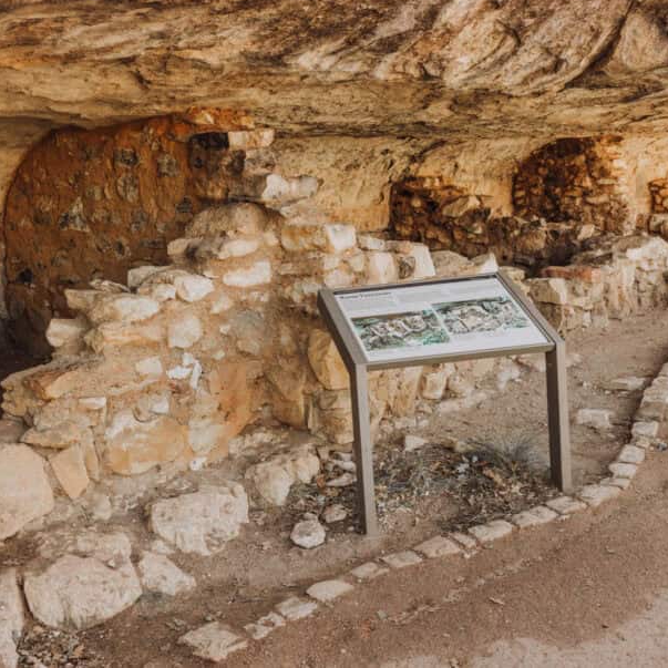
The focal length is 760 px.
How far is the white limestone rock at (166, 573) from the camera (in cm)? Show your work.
Endpoints: (142, 553), (190, 591)
Real size: about 24.5 cm
Apparent size = sqrt((190 - 142)^2 + (591 - 553)^2) = 61 px
Distance from the camera = focal length * real size / apparent size = 760 * 24.5 / 61 = 305.2 cm
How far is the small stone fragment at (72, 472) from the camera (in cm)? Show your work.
Endpoints: (63, 448), (77, 498)
Real size: about 22.0 cm
Apparent size = sqrt((77 - 63)^2 + (498 - 448)^2) = 52 px
Distance from the camera = focal length * real size / apparent size = 760 * 22.0 / 52 = 321.5 cm
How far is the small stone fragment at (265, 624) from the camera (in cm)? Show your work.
Endpoints: (249, 636), (283, 617)
Real size: about 13.9 cm
Apparent size = sqrt((283 - 249)^2 + (636 - 617)^2) = 39 px
Distance from the camera = focal length * real size / apparent size = 760 * 13.9 / 39 = 270.9 cm
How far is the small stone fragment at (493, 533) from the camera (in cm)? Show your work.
Endpoints: (472, 537), (512, 524)
Real size: about 17.6 cm
Apparent size = sqrt((512 - 472)^2 + (537 - 524)^2) = 42 px
Distance from the camera = focal length * real size / apparent size = 760 * 17.6 / 42 = 318.5 cm
